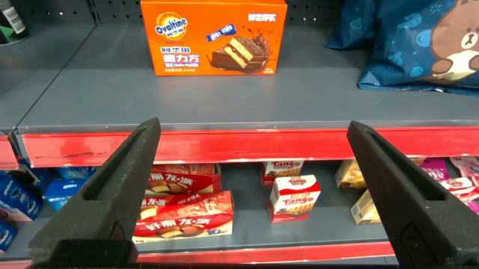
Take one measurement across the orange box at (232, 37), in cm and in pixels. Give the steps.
Real span ≈ 16.3 cm
Opposite edges: (147, 37), (281, 37)
Span in the image = 281 − 147 = 134 px
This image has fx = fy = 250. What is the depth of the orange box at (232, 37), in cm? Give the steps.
Distance = focal length × real span ÷ span in the image = 250 × 16.3 ÷ 134 = 30.4 cm
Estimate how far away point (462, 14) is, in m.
0.28
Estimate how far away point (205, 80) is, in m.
0.34
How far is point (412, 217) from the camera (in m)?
0.08
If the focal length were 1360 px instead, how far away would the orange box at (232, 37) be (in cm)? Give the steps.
Distance = focal length × real span ÷ span in the image = 1360 × 16.3 ÷ 134 = 165.4 cm
